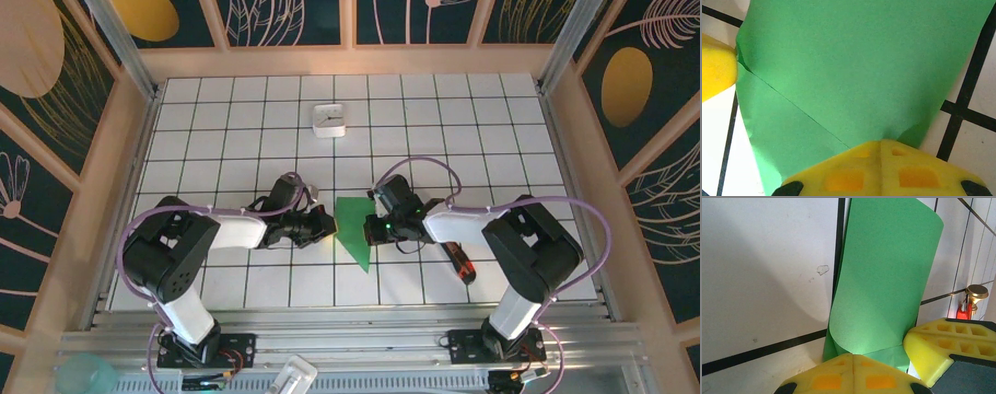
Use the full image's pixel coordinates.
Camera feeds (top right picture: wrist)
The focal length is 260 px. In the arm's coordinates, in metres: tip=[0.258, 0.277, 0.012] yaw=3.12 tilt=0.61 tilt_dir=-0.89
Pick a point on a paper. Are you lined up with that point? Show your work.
Paper: at (881, 19)
Going straight down, the gripper lands at: (882, 152)
Gap right in the picture: about 0.002 m
Gap up in the picture: about 0.049 m
Picture right, in the arm's axes = (cos(yaw), sin(yaw)) = (cos(3.12), sin(3.12)) = (-1.000, 0.022)
Picture up, in the arm's axes = (-sin(yaw), cos(yaw)) = (-0.022, -1.000)
Move = gap right * picture right + gap up * picture up = 0.002 * (-1.000, 0.022) + 0.049 * (-0.022, -1.000) = (-0.003, -0.049) m
Target = tip + move = (0.258, 0.277) + (-0.003, -0.049) = (0.255, 0.228) m
Distance to move = sqrt((-0.003)^2 + (-0.049)^2) = 0.049 m
Lined up (within 0.02 m)? 0.049 >= 0.02, so no
